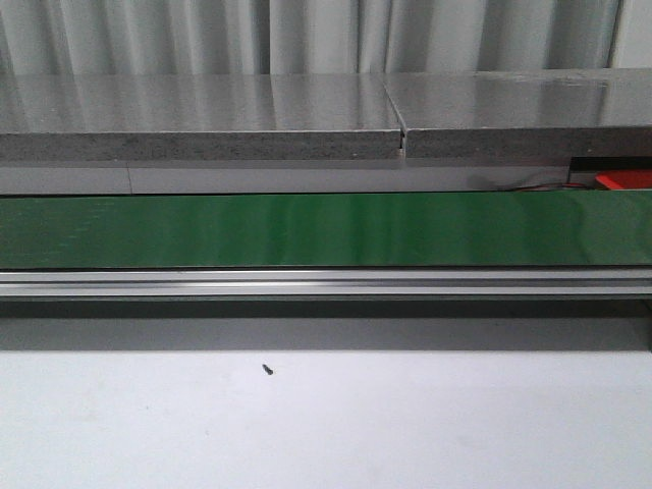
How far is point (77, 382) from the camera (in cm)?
35.1
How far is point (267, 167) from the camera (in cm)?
68.3
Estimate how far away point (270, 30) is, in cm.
119.2
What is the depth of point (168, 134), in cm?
65.0
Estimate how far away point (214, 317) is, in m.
0.423
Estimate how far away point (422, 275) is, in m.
0.362
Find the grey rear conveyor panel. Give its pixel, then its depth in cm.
(196, 177), 68.9 cm
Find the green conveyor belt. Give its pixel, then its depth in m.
(507, 227), 0.414 m
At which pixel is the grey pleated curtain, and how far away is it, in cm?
(39, 38), 127.3 cm
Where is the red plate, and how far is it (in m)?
(614, 179), 0.655 m
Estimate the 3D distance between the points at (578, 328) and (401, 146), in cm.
33.2
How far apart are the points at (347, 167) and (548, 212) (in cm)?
30.2
